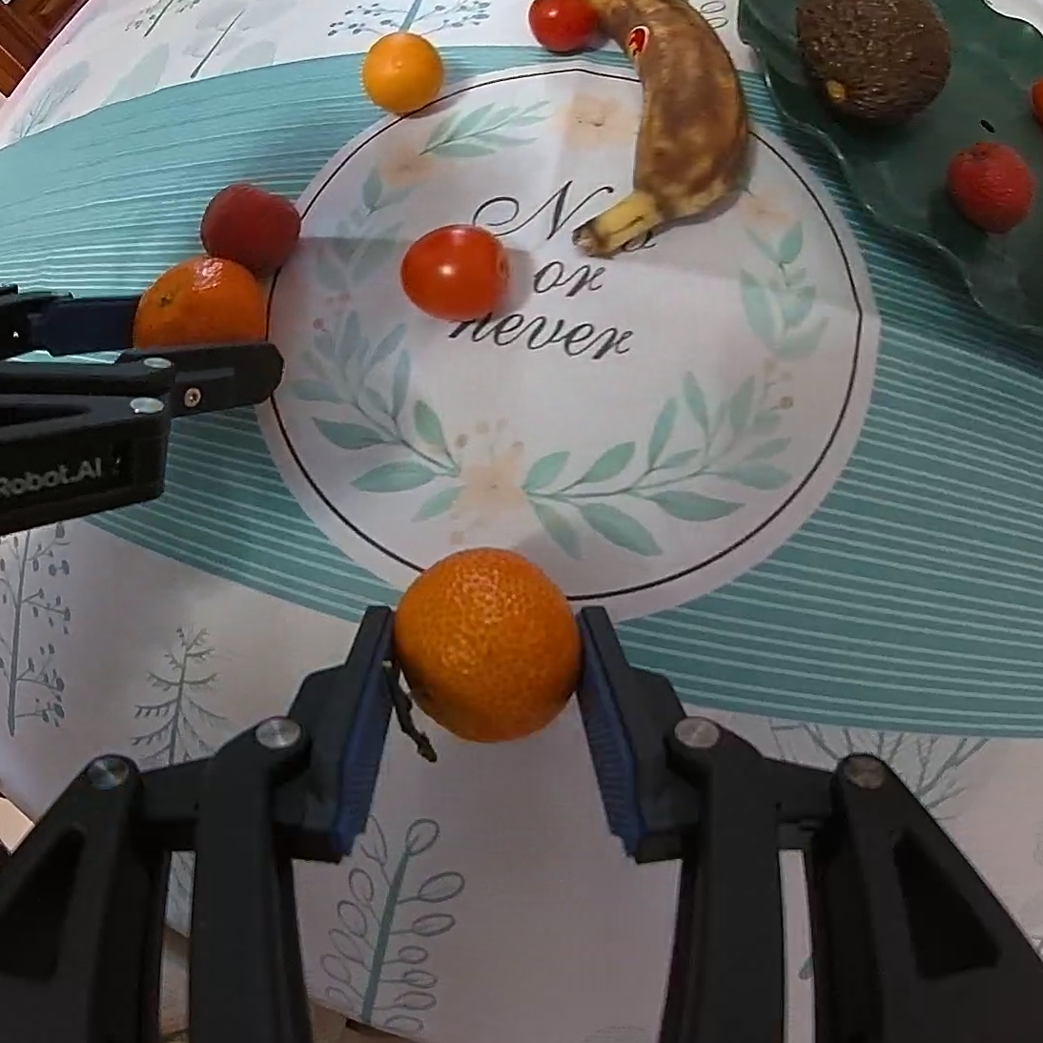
A grasp on the yellow fruit at pixel (484,633) requires a jaw opening of about 3.5 cm.
In camera coordinates, the yellow fruit at pixel (484,633) has a depth of 10.4 cm.
